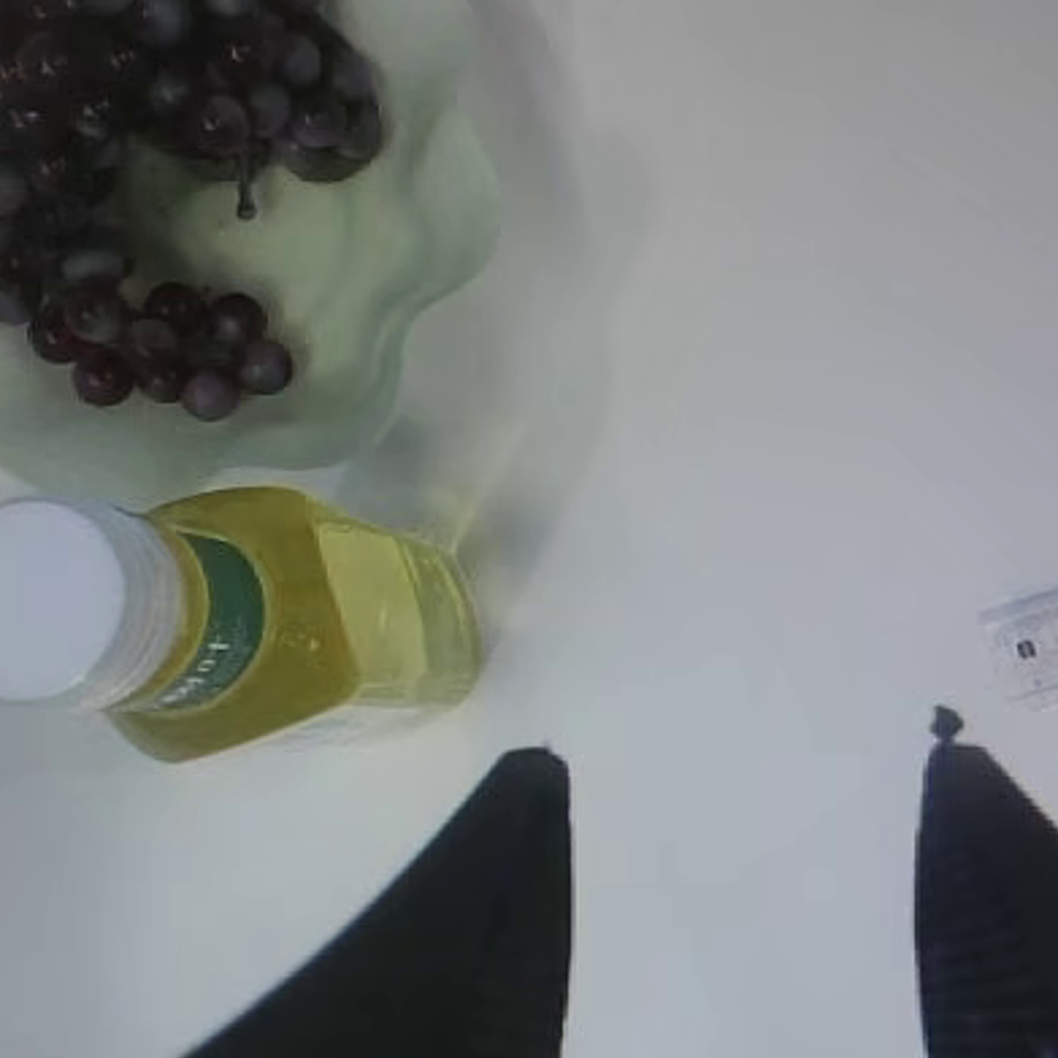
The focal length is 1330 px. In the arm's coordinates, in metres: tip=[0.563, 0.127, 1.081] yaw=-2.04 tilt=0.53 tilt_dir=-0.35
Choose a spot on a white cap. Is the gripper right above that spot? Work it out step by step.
White cap: at (52, 593)
Spot straight below the gripper: (795, 748)
Error right in the image ≈ -0.134 m
Error up in the image ≈ 0.032 m
Image right, in the arm's axes = (cos(yaw), sin(yaw)) = (cos(-2.04), sin(-2.04)) = (-0.452, -0.892)
Image up, in the arm's axes = (-sin(yaw), cos(yaw)) = (0.892, -0.452)
Move = error right × image right + error up × image up = -0.134 × (-0.452, -0.892) + 0.032 × (0.892, -0.452) = (0.089, 0.105) m
New position = tip + move = (0.563, 0.127) + (0.089, 0.105) = (0.652, 0.232) m
Length of the move = √(0.089² + 0.105²) = 0.138 m
Lined up (within 0.02 m)? 0.138 ≥ 0.02, so no
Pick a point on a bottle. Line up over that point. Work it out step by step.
Bottle: at (225, 618)
Spot straight below the gripper: (795, 748)
Error right in the image ≈ -0.118 m
Error up in the image ≈ 0.030 m
Image right, in the arm's axes = (cos(yaw), sin(yaw)) = (cos(-2.04), sin(-2.04)) = (-0.452, -0.892)
Image up, in the arm's axes = (-sin(yaw), cos(yaw)) = (0.892, -0.452)
Move = error right × image right + error up × image up = -0.118 × (-0.452, -0.892) + 0.030 × (0.892, -0.452) = (0.080, 0.092) m
New position = tip + move = (0.563, 0.127) + (0.080, 0.092) = (0.643, 0.219) m
Length of the move = √(0.080² + 0.092²) = 0.122 m
Lined up already (within 0.02 m)? 0.122 ≥ 0.02, so no
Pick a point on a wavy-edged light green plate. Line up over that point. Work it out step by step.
Wavy-edged light green plate: at (347, 261)
Spot straight below the gripper: (795, 748)
Error right in the image ≈ -0.158 m
Error up in the image ≈ 0.165 m
Image right, in the arm's axes = (cos(yaw), sin(yaw)) = (cos(-2.04), sin(-2.04)) = (-0.452, -0.892)
Image up, in the arm's axes = (-sin(yaw), cos(yaw)) = (0.892, -0.452)
Move = error right × image right + error up × image up = -0.158 × (-0.452, -0.892) + 0.165 × (0.892, -0.452) = (0.219, 0.066) m
New position = tip + move = (0.563, 0.127) + (0.219, 0.066) = (0.782, 0.193) m
Length of the move = √(0.219² + 0.066²) = 0.229 m
Lined up already (within 0.02 m)? 0.229 ≥ 0.02, so no
